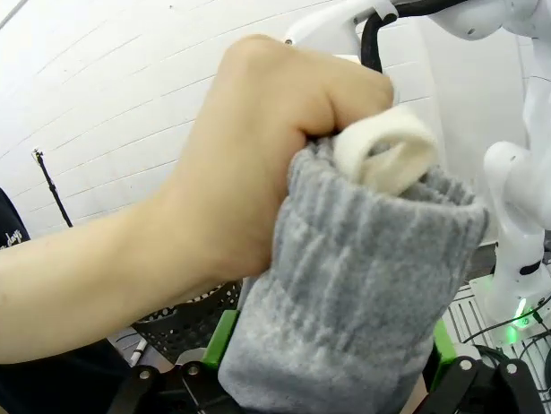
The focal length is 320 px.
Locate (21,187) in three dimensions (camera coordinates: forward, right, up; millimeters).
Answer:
(2133, -2141, 169)

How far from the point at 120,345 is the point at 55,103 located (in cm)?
176.5

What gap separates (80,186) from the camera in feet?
6.705

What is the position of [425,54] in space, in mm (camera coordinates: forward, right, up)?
(1340, 726, 743)

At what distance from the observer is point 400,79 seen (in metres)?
1.429

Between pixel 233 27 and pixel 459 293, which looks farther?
pixel 233 27

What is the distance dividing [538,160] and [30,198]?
3.052 meters

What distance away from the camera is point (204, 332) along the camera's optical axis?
0.500 metres

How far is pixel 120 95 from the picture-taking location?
171.2cm

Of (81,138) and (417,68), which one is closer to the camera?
(417,68)

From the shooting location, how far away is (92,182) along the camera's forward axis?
6.595 ft

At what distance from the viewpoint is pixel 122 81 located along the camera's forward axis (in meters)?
1.671

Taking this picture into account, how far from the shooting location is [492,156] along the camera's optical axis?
1.859 ft

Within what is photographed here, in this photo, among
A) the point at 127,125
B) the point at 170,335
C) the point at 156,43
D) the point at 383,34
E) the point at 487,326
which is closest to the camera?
the point at 170,335

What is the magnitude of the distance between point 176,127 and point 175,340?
1503 millimetres

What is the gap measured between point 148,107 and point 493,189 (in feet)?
5.753

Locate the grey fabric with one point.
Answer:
(347,288)

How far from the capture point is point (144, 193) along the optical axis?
1.976 meters
